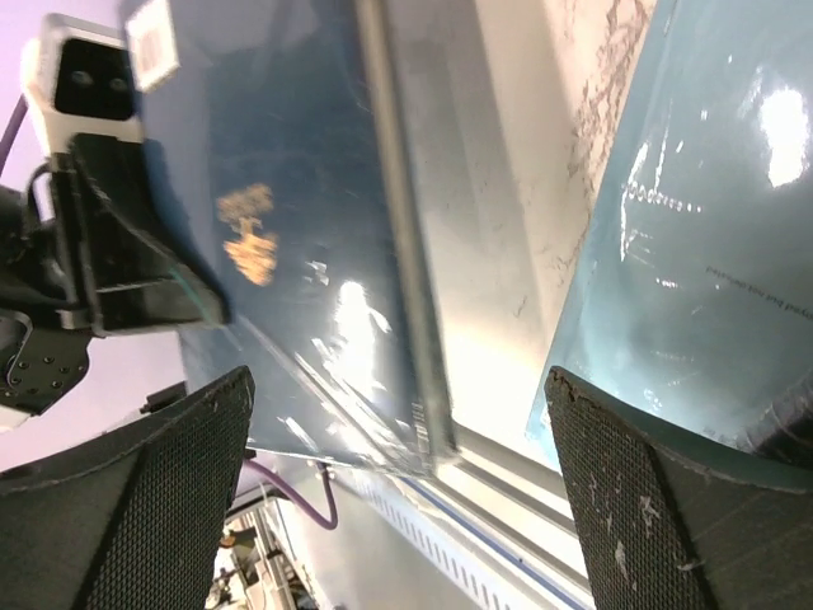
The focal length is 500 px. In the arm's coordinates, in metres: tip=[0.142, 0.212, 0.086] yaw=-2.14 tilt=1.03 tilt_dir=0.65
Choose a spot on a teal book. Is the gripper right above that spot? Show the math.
Teal book: pixel (712, 229)
Going straight down, the gripper lands at: (406, 371)
Error right in the image ≈ 0.037 m
Error up in the image ≈ 0.041 m
Image right, in the arm's axes = (cos(yaw), sin(yaw)) = (cos(-2.14), sin(-2.14)) = (-0.539, -0.842)
Image up, in the arm's axes = (-sin(yaw), cos(yaw)) = (0.842, -0.539)
Move = error right × image right + error up × image up = 0.037 × (-0.539, -0.842) + 0.041 × (0.842, -0.539) = (0.015, -0.053) m
New position = tip + move = (0.142, 0.212) + (0.015, -0.053) = (0.157, 0.159) m
Distance to move = √(0.015² + (-0.053)²) = 0.055 m
Lined up (within 0.02 m)? 0.055 ≥ 0.02, so no
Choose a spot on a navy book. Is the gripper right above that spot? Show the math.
Navy book: pixel (294, 216)
Going straight down, the gripper lands at: (406, 371)
Error right in the image ≈ -0.057 m
Error up in the image ≈ 0.033 m
Image right, in the arm's axes = (cos(yaw), sin(yaw)) = (cos(-2.14), sin(-2.14)) = (-0.539, -0.842)
Image up, in the arm's axes = (-sin(yaw), cos(yaw)) = (0.842, -0.539)
Move = error right × image right + error up × image up = -0.057 × (-0.539, -0.842) + 0.033 × (0.842, -0.539) = (0.059, 0.030) m
New position = tip + move = (0.142, 0.212) + (0.059, 0.030) = (0.201, 0.242) m
Distance to move = √(0.059² + 0.030²) = 0.066 m
Lined up (within 0.02 m)? 0.066 ≥ 0.02, so no
